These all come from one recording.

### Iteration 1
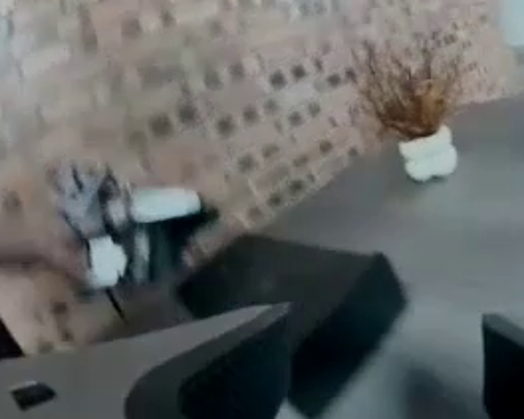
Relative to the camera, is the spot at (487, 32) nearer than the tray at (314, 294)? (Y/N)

N

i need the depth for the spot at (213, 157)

76.5 cm

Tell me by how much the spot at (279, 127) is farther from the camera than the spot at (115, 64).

16.5 cm


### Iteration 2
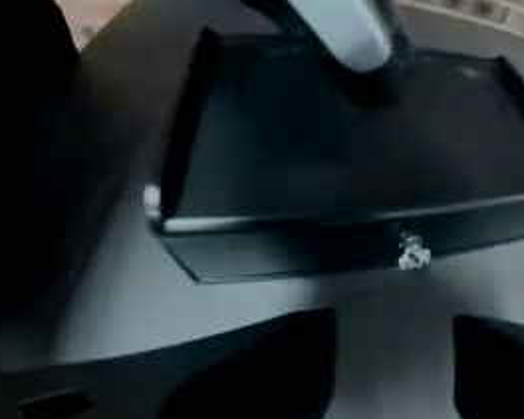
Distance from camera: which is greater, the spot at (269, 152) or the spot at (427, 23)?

the spot at (427, 23)

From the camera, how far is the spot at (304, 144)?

14.9 cm

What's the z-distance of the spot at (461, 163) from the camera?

13.4 cm

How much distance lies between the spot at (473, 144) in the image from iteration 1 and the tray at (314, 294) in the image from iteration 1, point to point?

50.9 cm


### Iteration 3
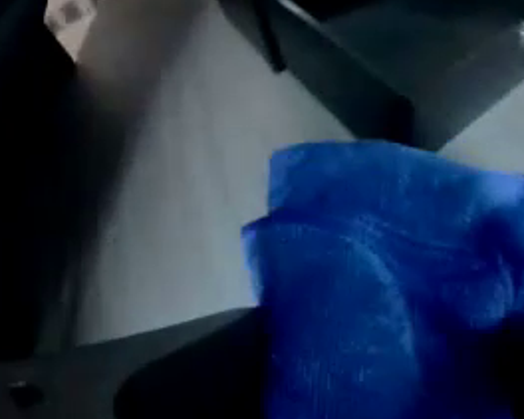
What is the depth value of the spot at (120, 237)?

19.5 cm

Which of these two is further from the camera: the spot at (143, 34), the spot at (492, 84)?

the spot at (143, 34)

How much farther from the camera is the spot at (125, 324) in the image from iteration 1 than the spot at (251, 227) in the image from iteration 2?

44.2 cm


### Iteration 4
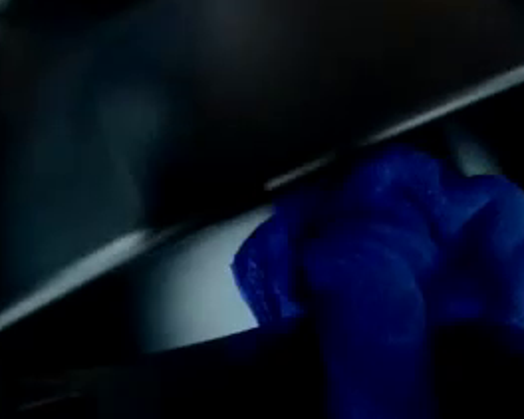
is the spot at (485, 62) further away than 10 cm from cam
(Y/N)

N

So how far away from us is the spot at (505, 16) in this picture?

5.6 cm

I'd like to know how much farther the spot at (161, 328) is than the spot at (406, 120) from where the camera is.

10.1 cm


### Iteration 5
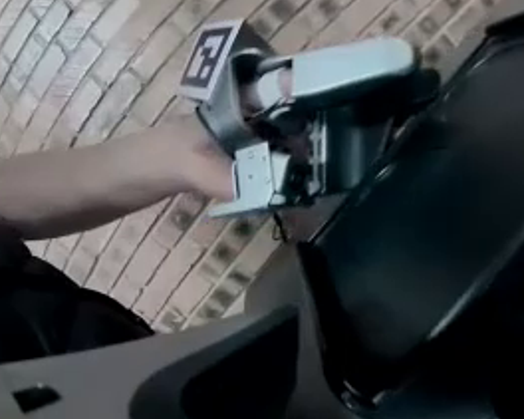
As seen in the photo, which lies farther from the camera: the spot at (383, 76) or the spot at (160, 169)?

the spot at (160, 169)

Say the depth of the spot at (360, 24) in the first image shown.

88.4 cm

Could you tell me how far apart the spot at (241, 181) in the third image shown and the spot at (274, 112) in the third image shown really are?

5.2 cm

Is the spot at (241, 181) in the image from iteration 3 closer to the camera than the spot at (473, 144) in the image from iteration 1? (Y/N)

Y

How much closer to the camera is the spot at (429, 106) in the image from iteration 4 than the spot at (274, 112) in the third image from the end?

12.4 cm

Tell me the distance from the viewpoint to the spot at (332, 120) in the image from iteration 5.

20.5 cm

